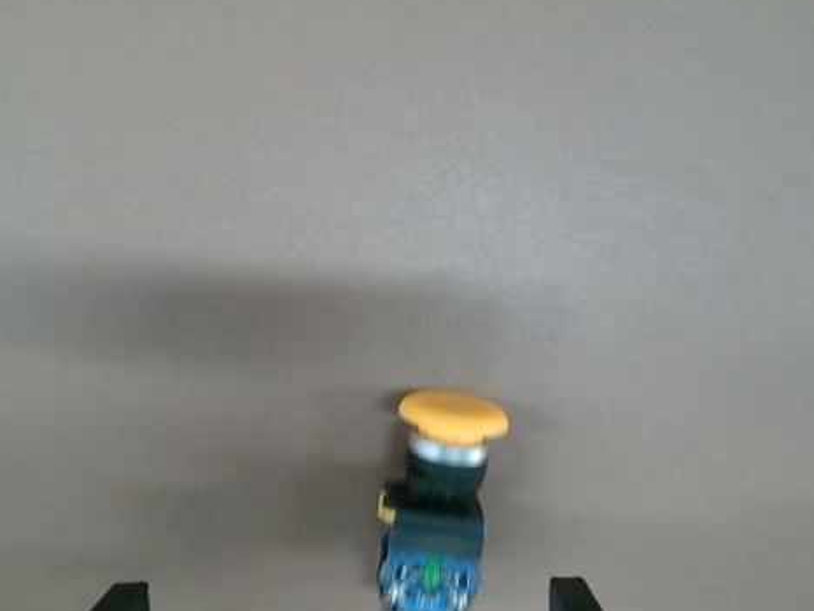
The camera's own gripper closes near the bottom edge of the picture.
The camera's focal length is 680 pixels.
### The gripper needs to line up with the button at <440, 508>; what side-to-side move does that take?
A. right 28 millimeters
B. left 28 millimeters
A

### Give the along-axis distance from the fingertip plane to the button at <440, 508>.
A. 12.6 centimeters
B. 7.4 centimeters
B

